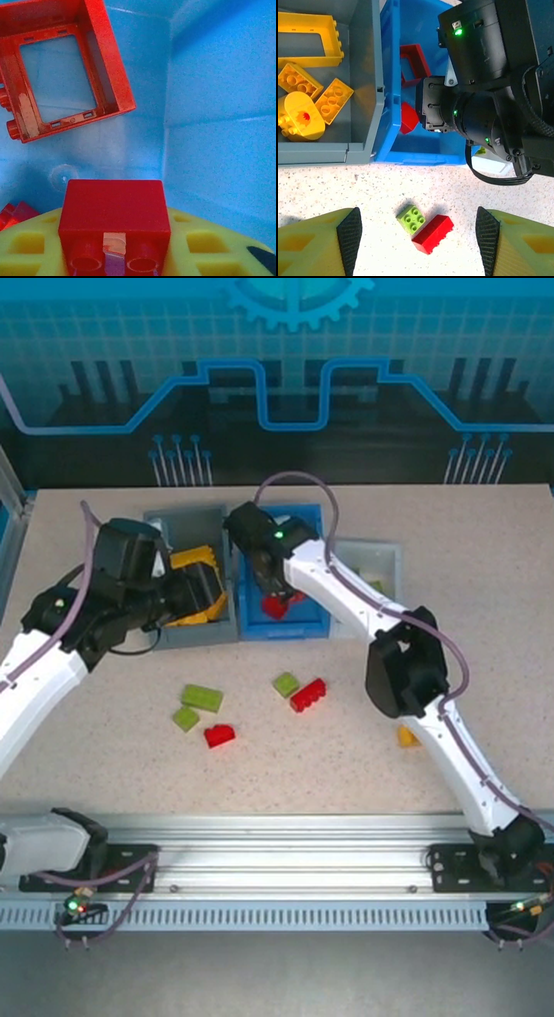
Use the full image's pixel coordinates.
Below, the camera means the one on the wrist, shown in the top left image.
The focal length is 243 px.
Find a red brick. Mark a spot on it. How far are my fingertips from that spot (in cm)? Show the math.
Where the fingertips would meet: pixel (115, 220), depth: about 9.3 cm
Red brick: pixel (114, 209), depth: about 6.9 cm
Forward = object depth - fingertip depth = 6.9 - 9.3 = -2.4 cm
Right of the fingertips: about -0.1 cm
Down from the fingertips: about -1.2 cm
Distance = sqrt(forward^2 + right^2 + down^2) = sqrt((-2.4)^2 + (-0.1)^2 + (-1.2)^2) = 2.7 cm
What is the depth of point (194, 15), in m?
0.14
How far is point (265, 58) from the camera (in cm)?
9.1
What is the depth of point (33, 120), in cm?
13.7
